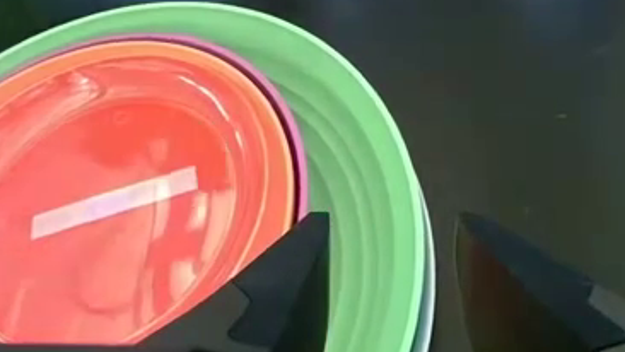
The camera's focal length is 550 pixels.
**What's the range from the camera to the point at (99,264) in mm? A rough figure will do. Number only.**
250

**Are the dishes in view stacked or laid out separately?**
Stacked together

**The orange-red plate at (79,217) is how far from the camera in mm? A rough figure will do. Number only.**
259

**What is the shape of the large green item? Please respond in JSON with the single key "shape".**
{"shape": "round"}

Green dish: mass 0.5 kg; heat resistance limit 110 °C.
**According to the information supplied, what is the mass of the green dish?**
The mass of the green dish is 0.5 kg.

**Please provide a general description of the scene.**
Several round plates or shallow dishes of different colours are stacked on a dark surface, with a glossy orange-red one on top of a larger green one. A pale strip lies across the orange-red one, and a rim of another colour shows between the two. Dark gripper fingers are visible at the lower edge of the photo.

